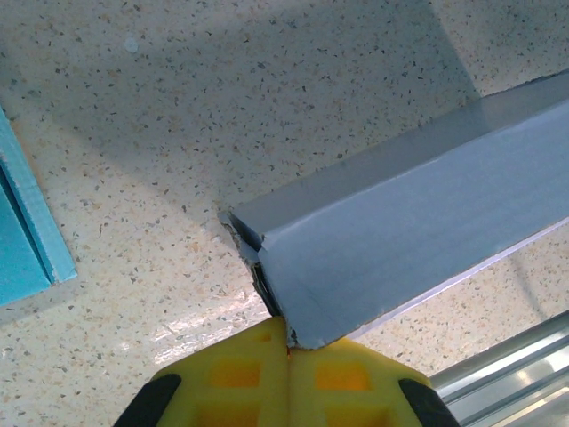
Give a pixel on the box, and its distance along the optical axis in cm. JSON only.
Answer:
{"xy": [418, 222], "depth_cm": 8.8}

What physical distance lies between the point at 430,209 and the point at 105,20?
0.631ft

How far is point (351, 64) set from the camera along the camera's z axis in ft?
0.722

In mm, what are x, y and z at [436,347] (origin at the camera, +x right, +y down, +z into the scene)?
(120, 106, 271)

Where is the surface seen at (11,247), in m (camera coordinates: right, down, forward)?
(-0.129, 0.016, 0.162)

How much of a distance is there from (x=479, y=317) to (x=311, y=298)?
0.844ft

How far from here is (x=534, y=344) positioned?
0.298 metres

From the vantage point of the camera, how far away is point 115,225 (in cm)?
19.9

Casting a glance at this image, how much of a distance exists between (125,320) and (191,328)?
40 millimetres

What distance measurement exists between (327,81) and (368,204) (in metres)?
0.152

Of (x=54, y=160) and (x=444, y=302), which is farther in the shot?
(x=444, y=302)

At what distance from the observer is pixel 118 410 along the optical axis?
21.6cm

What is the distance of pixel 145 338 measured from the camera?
0.213 m

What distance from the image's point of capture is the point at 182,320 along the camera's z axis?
0.218 metres

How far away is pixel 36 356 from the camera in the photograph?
0.199 m

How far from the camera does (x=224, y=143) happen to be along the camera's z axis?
0.208m

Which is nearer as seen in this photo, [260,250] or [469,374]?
[260,250]

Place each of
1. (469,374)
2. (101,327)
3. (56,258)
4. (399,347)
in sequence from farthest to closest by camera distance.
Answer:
(469,374)
(399,347)
(101,327)
(56,258)
